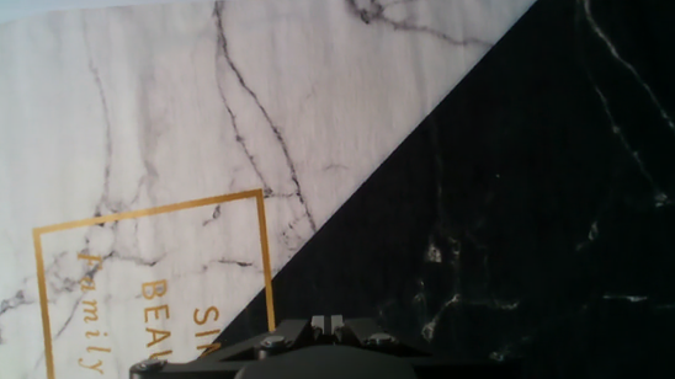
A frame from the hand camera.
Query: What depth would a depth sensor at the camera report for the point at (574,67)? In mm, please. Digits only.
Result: 409
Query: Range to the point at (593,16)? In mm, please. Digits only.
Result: 405
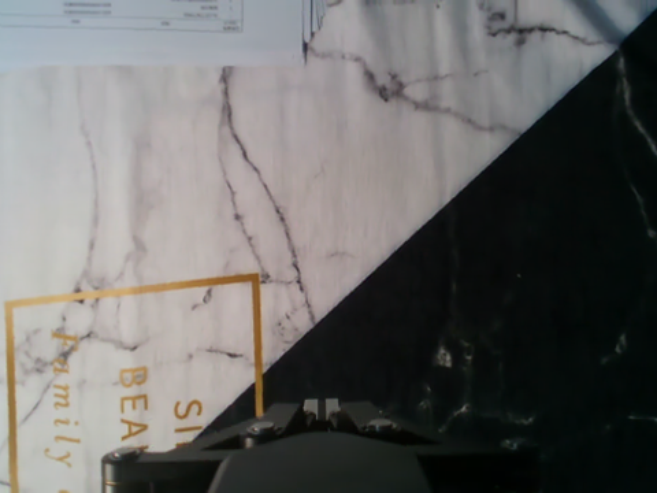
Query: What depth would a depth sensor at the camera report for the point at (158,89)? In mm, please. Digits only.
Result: 422
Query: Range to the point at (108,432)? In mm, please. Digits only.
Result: 429
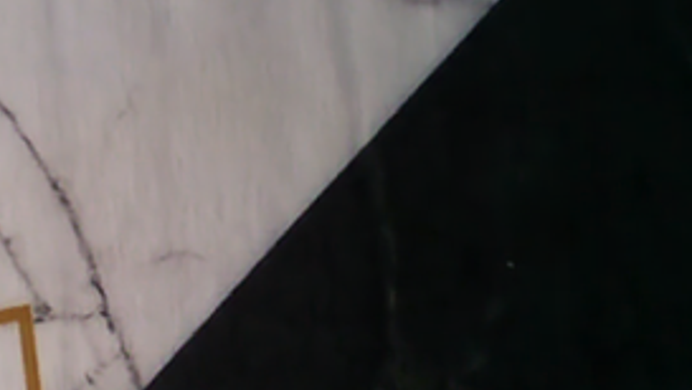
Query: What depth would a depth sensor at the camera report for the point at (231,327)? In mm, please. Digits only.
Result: 420
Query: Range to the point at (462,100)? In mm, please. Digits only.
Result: 432
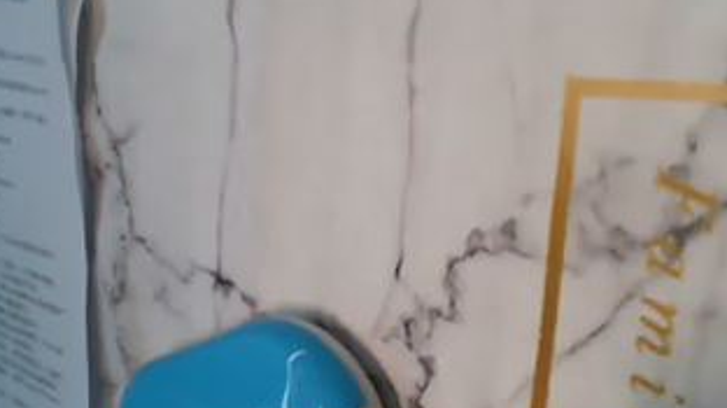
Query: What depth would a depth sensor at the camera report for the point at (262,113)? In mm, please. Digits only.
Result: 397
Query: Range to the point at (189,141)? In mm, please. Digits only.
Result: 428
